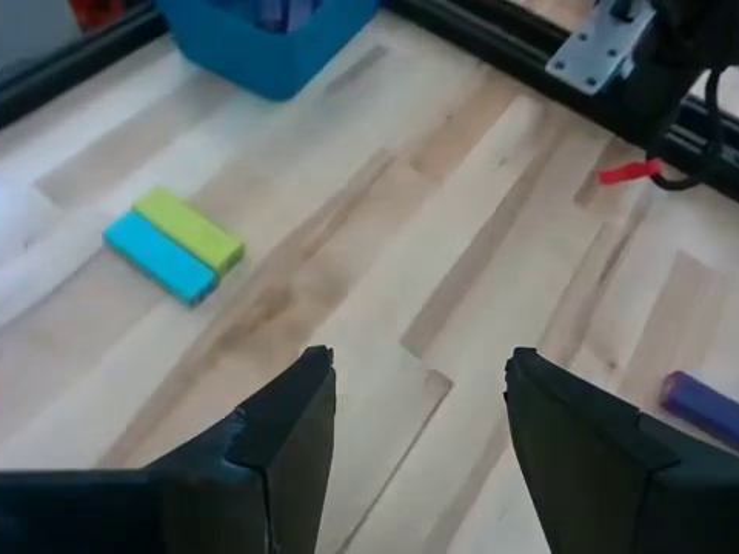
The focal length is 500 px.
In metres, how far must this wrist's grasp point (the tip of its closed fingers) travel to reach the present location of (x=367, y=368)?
0.197

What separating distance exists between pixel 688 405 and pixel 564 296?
100 mm

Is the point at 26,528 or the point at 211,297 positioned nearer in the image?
the point at 26,528

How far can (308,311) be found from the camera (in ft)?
1.039

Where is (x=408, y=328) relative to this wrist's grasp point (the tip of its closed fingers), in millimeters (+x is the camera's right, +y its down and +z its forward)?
(13, 13, 209)

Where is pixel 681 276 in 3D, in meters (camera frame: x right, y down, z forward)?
(0.232, -0.001, 0.365)

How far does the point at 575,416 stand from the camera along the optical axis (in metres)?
0.073

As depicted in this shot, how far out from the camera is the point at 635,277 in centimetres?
35.9

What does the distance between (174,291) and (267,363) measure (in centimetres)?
7.1

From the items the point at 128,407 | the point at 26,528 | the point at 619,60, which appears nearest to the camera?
the point at 26,528

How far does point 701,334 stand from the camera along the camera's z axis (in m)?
0.341

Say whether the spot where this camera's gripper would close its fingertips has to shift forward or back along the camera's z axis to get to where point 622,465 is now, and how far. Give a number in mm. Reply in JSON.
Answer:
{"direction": "back", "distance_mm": 47}

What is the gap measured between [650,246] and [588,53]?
7.54 inches

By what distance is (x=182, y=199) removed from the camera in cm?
34.8

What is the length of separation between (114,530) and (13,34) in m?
2.075

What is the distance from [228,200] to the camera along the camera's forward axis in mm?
352

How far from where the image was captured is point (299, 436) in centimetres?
7.3

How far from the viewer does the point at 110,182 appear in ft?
1.141

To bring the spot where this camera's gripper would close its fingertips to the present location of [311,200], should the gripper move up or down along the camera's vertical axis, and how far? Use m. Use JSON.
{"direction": "up", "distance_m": 0.075}

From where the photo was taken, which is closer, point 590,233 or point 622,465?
point 622,465

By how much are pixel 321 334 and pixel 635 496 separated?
258 mm

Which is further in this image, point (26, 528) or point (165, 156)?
point (165, 156)

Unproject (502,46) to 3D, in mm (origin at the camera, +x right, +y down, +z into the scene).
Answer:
(120, -207, 447)

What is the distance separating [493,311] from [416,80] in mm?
225

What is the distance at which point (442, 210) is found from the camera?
0.369 meters

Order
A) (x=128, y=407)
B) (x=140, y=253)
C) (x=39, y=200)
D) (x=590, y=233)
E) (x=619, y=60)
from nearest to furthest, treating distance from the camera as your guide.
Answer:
(x=128, y=407), (x=140, y=253), (x=39, y=200), (x=590, y=233), (x=619, y=60)

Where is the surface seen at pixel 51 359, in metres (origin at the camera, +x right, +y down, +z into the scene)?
(-0.181, 0.047, 0.284)
